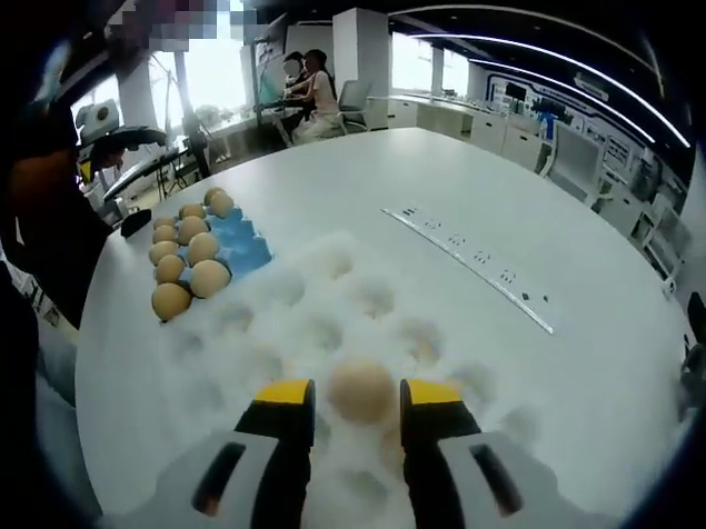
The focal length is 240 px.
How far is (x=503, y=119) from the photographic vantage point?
160.3cm

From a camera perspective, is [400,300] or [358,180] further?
[358,180]

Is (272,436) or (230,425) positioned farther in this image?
(230,425)

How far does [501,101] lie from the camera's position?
4.025 m

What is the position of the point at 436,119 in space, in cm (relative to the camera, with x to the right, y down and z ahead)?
(111.8, -197.7, 259.3)

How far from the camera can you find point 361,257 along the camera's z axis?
0.717 feet

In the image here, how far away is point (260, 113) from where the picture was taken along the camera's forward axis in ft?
4.506

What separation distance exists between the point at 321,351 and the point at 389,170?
403 mm

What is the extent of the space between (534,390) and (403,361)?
130mm

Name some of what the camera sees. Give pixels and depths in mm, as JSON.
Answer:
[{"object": "power strip", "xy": [470, 263], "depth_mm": 249}, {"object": "white tray", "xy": [331, 319], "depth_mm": 170}, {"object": "round white bench", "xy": [530, 219], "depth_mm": 326}, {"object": "blue egg tray", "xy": [245, 248], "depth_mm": 245}]

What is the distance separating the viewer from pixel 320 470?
0.094 metres

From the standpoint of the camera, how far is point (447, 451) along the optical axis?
46 mm

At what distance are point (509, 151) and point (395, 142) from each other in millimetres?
1905

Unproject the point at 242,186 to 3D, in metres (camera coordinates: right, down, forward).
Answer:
(-0.230, -0.165, 0.433)

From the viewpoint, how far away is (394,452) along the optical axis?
9.7 centimetres

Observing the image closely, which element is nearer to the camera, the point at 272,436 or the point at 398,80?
the point at 272,436

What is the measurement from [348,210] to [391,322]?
0.210m

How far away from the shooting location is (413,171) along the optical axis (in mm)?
448
